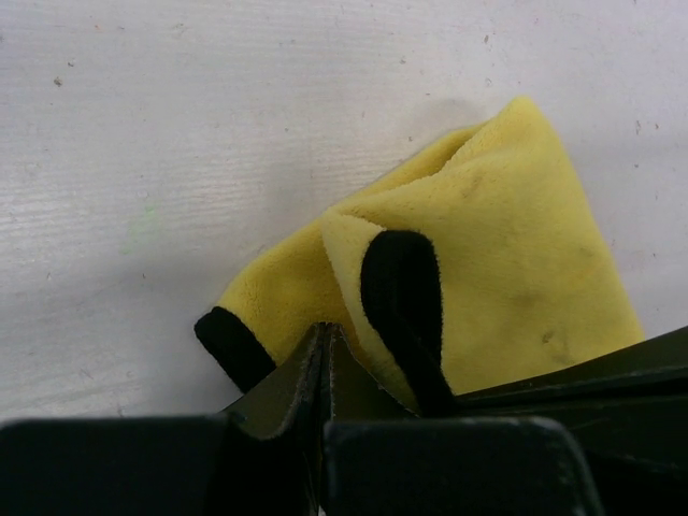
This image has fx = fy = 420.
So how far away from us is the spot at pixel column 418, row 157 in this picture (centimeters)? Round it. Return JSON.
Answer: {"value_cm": 16}
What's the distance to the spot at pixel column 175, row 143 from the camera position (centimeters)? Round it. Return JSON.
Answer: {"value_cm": 14}
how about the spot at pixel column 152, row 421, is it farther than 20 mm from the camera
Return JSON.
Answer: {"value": true}
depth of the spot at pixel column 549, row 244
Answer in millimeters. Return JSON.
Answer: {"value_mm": 154}
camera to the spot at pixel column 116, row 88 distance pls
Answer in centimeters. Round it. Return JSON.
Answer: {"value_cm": 13}
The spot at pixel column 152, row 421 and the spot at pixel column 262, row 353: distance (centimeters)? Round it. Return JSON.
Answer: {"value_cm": 10}
